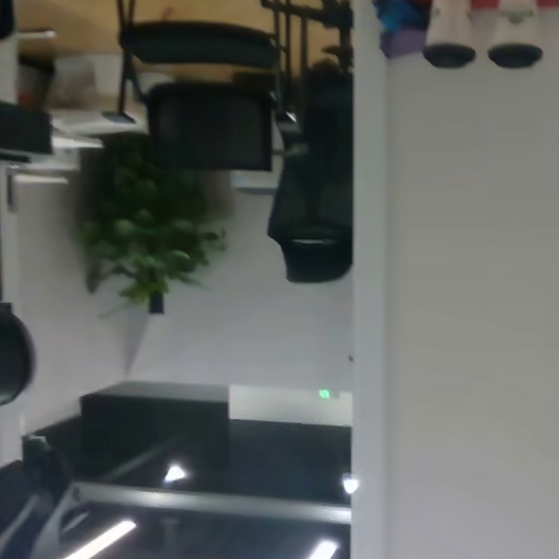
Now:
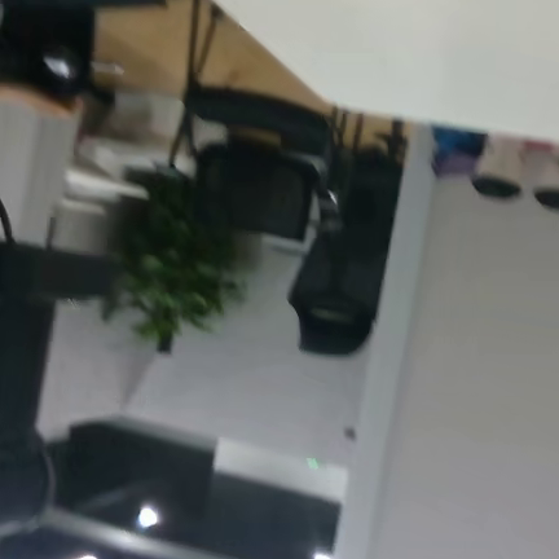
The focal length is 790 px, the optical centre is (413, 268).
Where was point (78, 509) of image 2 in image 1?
[105, 479]
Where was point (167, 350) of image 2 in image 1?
[160, 310]
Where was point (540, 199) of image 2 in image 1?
[496, 61]
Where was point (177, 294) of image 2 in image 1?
[159, 253]
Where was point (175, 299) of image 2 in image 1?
[157, 259]
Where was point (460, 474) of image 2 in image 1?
[463, 351]
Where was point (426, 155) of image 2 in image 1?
[374, 40]
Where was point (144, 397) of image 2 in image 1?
[146, 360]
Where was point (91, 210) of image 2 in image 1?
[52, 182]
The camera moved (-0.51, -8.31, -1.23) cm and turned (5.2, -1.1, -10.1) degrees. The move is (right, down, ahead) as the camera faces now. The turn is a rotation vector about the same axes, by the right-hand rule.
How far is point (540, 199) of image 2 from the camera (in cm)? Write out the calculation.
Match in image 1: (496, 61)
Lens distortion: small
Without the rotation = (496, 61) rotated by (-5.2, 1.1, 10.1) degrees = (538, 154)
Parallax in y = 154 - 199 = -45 px
Pixels from centre = 154 - 268 = -114 px
Depth = (focal length * move down - pixels from centre * move ahead) / parallax = (790 * (-8.31) - (-114) * (-1.23)) / (-45) = (-6564.9 - 140.22) / (-45) = -6705.12 / (-45) = 149.0 cm
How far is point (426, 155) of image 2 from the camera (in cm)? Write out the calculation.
Match in image 1: (374, 40)
Lens distortion: small
Without the rotation = (374, 40) rotated by (-5.2, 1.1, 10.1) degrees = (423, 114)
Parallax in y = 114 - 155 = -41 px
Pixels from centre = 114 - 268 = -154 px
Depth = (focal length * move down - pixels from centre * move ahead) / parallax = (790 * (-8.31) - (-154) * (-1.23)) / (-41) = (-6564.9 - 189.42) / (-41) = -6754.32 / (-41) = 164.7 cm
